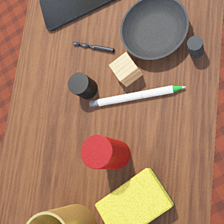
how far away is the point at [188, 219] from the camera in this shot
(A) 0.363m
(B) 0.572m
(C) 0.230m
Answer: A
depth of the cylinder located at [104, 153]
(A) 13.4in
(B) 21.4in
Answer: A
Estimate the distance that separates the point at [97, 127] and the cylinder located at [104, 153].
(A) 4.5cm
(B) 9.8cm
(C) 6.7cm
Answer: B
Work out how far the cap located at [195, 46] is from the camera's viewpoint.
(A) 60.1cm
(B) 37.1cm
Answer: B
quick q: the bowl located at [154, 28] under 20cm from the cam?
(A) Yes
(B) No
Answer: B
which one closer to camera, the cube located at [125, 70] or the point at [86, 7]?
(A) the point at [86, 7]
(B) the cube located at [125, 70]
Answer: B
